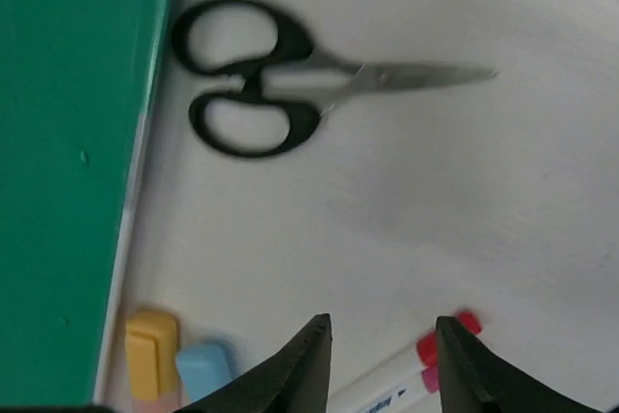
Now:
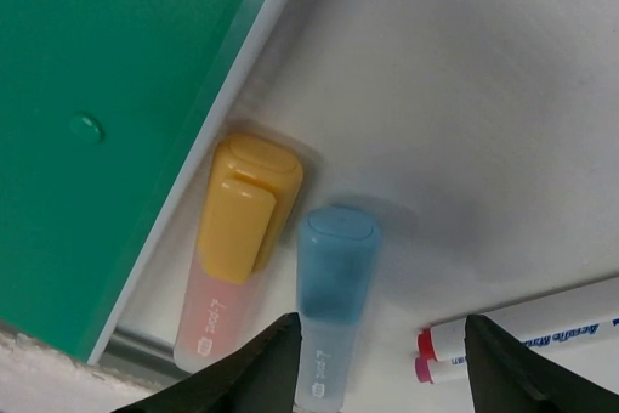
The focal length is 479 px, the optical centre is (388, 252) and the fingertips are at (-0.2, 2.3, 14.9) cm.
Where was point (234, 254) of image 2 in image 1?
[147, 384]
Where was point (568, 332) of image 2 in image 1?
[374, 407]
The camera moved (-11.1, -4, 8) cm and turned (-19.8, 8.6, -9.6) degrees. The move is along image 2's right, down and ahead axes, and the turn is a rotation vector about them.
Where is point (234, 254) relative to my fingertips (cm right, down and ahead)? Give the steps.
Match in image 1: (147, 384)
Lens distortion: small
Corrected for the turn = (147, 384) rotated by (19.8, -8.6, 9.6) degrees = (49, 169)
Shift in x = 49 - 234 = -185 px
Pixels from centre = 49 - 388 = -339 px
Depth = (focal length * move right - pixels from centre * move ahead) / shift = (479 * (-11.1) - (-339) * 8) / (-185) = (-5316.9 - (-2712)) / (-185) = -2604.9 / (-185) = 14.1 cm
Right of the camera = (x - centre x) * depth / focal length = (234 - 388) * 14.1 / 479 = -4.5 cm
Down from the camera = (y - centre y) * depth / focal length = (254 - 252) * 14.1 / 479 = 0.1 cm
From the fingertips = (right, down, depth) - fingertips = (-4.5, 0.1, 14.1) - (-0.2, 2.3, 14.9) = (-4.3, -2.2, -0.8) cm
If I closed now, would that point be between the fingertips? no
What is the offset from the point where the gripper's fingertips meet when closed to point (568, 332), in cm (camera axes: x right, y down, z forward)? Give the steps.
Match in image 1: (374, 407)
Lens distortion: small
Corrected for the turn = (374, 407) rotated by (19.8, -8.6, 9.6) degrees = (292, 228)
Shift in x = 292 - 568 = -276 px
Pixels from centre = 292 - 388 = -96 px
Depth = (focal length * move right - pixels from centre * move ahead) / shift = (479 * (-11.1) - (-96) * 8) / (-276) = (-5316.9 - (-768)) / (-276) = -4548.9 / (-276) = 16.5 cm
Right of the camera = (x - centre x) * depth / focal length = (568 - 388) * 16.5 / 479 = 6.2 cm
Down from the camera = (y - centre y) * depth / focal length = (332 - 252) * 16.5 / 479 = 2.8 cm
From the fingertips = (right, down, depth) - fingertips = (6.2, 2.8, 16.5) - (-0.2, 2.3, 14.9) = (6.4, 0.5, 1.6) cm
If I closed now, would that point be between the fingertips? no
